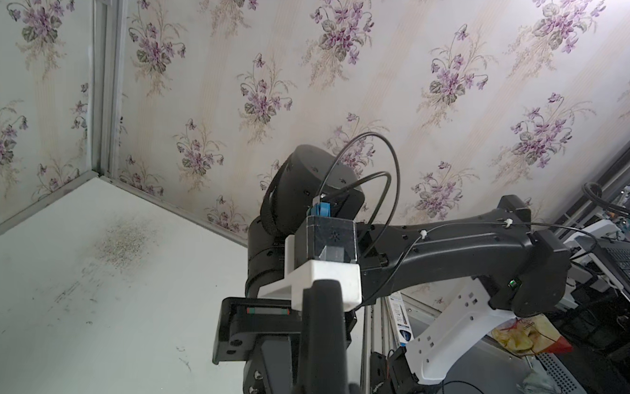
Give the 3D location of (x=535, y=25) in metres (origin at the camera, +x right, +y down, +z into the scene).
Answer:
(0.396, -0.286, 0.573)

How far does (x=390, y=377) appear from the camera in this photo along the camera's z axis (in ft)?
1.911

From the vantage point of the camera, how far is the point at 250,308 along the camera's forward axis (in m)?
0.226

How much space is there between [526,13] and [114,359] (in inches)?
34.48

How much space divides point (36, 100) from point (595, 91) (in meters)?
1.042

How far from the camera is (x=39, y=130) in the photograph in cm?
64.1

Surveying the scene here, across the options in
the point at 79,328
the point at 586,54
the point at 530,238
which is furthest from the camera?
the point at 586,54

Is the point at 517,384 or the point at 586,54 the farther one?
the point at 517,384

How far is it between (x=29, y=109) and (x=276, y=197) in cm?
58.4

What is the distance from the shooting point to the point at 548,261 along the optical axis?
34.8cm

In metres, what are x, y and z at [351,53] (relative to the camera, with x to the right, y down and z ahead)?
(0.074, -0.263, 0.646)

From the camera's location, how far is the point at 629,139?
618 millimetres

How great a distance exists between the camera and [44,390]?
429 millimetres

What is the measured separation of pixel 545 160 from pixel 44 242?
39.34 inches

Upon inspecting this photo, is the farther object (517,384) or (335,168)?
(517,384)

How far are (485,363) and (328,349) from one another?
940mm

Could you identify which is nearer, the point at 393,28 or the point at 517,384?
the point at 393,28

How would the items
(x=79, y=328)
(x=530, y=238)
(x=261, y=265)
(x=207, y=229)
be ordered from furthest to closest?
(x=207, y=229) > (x=79, y=328) > (x=530, y=238) > (x=261, y=265)

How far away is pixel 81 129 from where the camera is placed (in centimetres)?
74.0

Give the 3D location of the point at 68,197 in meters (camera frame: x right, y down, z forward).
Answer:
(-0.515, 0.003, 0.689)

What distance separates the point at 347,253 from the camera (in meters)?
0.188

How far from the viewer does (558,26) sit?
0.568m

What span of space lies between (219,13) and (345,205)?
1.784 feet
